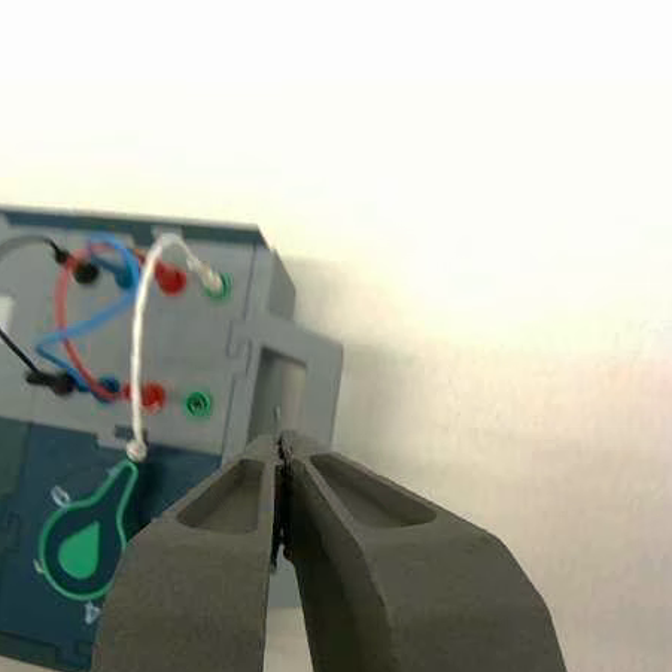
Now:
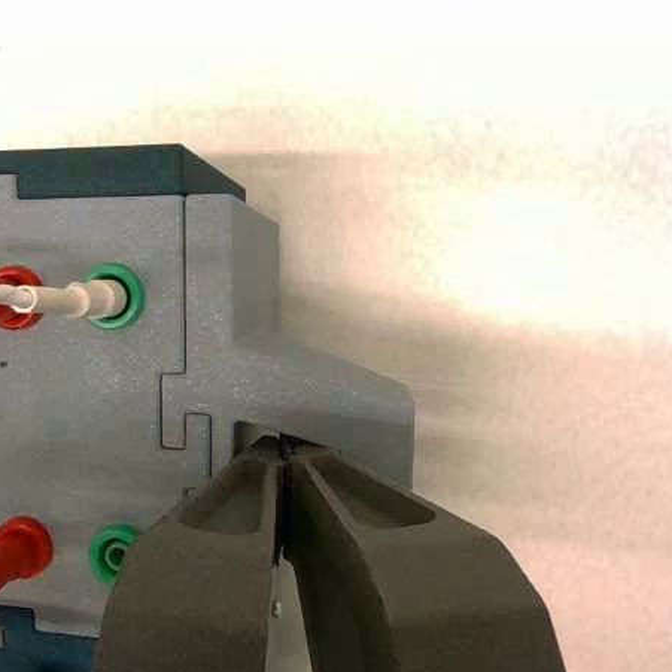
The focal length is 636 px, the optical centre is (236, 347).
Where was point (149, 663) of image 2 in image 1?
on the gripper
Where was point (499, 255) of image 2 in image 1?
[396, 143]
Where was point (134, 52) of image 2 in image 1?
[220, 50]
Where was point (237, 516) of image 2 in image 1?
on the gripper
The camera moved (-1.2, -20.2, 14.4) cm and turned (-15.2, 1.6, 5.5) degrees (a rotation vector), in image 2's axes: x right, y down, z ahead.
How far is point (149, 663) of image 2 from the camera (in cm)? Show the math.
In image 1: it moves with the camera, so can't triangulate
Estimated depth ~ 6.9 cm
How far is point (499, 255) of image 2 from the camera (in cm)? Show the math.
In image 1: (396, 143)
Lens distortion: small
Without the rotation = (396, 143) rotated by (15.2, -1.6, -5.5) degrees = (366, -80)
Shift in y = -80 - 255 = -335 px
Pixels from centre = -80 - 347 = -427 px
Depth = (focal length * move down - pixels from centre * move ahead) / shift = (636 * (-20.2) - (-427) * 14.4) / (-335) = (-12847.2 - (-6148.8)) / (-335) = -6698.4 / (-335) = 20.0 cm
